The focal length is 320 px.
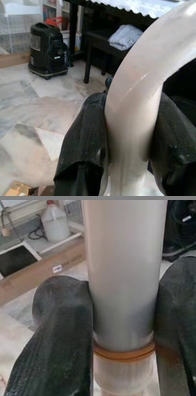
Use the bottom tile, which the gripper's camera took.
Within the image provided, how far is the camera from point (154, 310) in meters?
0.10

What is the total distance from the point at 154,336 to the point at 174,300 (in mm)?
18

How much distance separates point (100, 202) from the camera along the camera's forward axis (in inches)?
2.80

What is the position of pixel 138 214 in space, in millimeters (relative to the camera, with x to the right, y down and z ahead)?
(9, -19, 72)

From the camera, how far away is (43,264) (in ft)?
5.09

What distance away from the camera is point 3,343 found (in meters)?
1.29

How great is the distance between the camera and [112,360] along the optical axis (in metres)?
0.10

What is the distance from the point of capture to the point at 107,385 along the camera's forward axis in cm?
11.5

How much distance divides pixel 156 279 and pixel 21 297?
58.02 inches

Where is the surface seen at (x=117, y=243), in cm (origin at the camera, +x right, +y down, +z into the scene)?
(0.5, -1.4, 7.7)

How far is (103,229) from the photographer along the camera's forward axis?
0.08m

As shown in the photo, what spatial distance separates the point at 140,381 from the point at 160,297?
36mm

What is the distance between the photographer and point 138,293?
88mm

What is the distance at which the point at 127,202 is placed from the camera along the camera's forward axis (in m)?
0.07

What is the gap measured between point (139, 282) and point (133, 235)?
1.5 cm

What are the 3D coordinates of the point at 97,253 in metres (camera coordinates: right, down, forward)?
(0.000, -0.012, 0.082)
